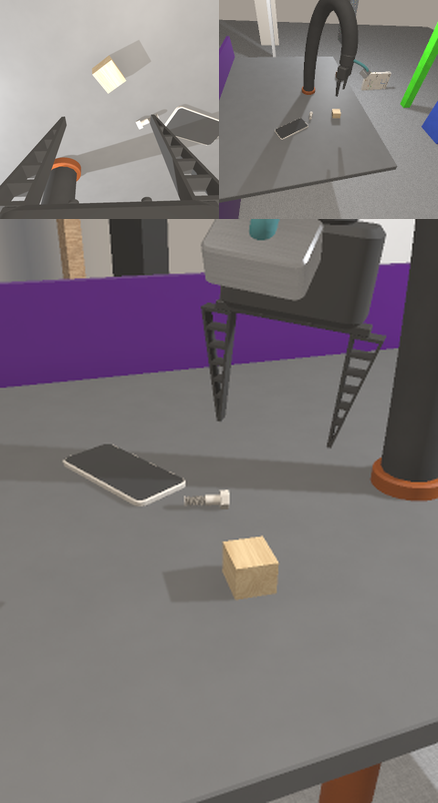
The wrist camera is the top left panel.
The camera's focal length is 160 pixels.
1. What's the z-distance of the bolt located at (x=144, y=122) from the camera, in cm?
34.6
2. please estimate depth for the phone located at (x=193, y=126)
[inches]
14.8
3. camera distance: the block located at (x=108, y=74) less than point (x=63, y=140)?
Yes.
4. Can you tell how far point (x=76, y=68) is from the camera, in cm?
28.2
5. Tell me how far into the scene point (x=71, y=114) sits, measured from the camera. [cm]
33.1
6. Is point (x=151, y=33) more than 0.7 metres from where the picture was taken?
No.
